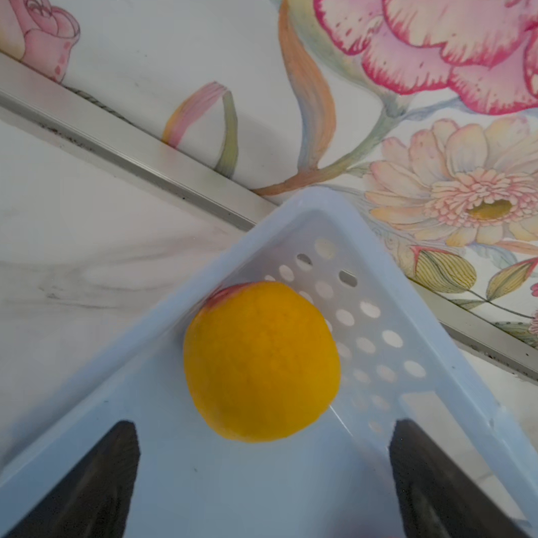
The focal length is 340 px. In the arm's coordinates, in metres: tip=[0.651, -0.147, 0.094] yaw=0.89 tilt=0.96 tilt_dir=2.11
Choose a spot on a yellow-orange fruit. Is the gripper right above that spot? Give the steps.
Yellow-orange fruit: pixel (261, 359)
Spot straight below the gripper: (196, 427)
Gap right in the picture ≈ 0.005 m
Gap up in the picture ≈ 0.022 m
Picture right, in the arm's axes = (cos(yaw), sin(yaw)) = (cos(0.89), sin(0.89)) = (0.629, 0.777)
Picture up, in the arm's axes = (-sin(yaw), cos(yaw)) = (-0.777, 0.629)
Move = gap right × picture right + gap up × picture up = 0.005 × (0.629, 0.777) + 0.022 × (-0.777, 0.629) = (-0.014, 0.018) m
New position = tip + move = (0.651, -0.147) + (-0.014, 0.018) = (0.637, -0.129) m
Distance to move = √((-0.014)² + 0.018²) = 0.023 m
Lined up (within 0.02 m)? 0.023 ≥ 0.02, so no
